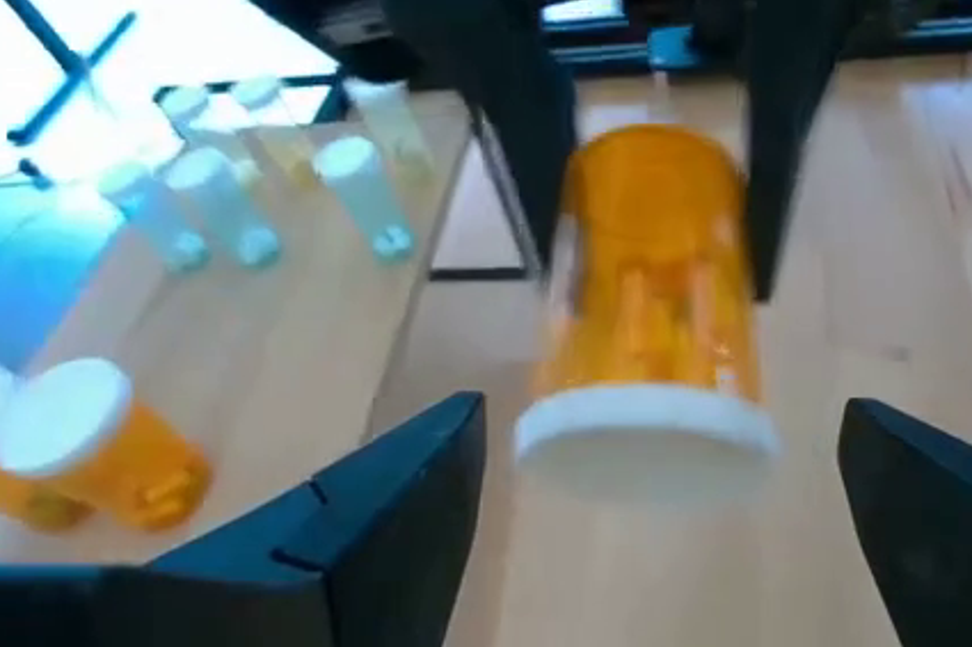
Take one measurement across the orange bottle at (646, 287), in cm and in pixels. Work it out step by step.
Actual span ≈ 7.6 cm
Edge pixels: (646, 126), (646, 497)
Span in the image = 497 - 126 = 371 px
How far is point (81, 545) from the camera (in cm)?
30.1
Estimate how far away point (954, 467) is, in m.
0.079
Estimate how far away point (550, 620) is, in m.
0.397
